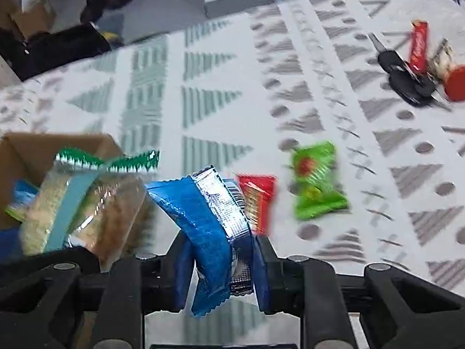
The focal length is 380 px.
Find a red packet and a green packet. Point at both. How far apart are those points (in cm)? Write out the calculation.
Red packet: at (256, 201), depth ~ 31.9 cm
Green packet: at (317, 188), depth ~ 30.2 cm
Difference across the image ~ 5.0 cm
Depth difference = 31.9 - 30.2 = 1.7 cm
Total distance = sqrt(difference across the image**2 + depth difference**2) = sqrt(5.0**2 + 1.7**2) = 5.3 cm
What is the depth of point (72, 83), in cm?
56.4
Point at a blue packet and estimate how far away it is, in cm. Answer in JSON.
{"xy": [208, 236], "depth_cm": 13.2}
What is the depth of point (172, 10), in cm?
167.2
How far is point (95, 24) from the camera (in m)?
1.772
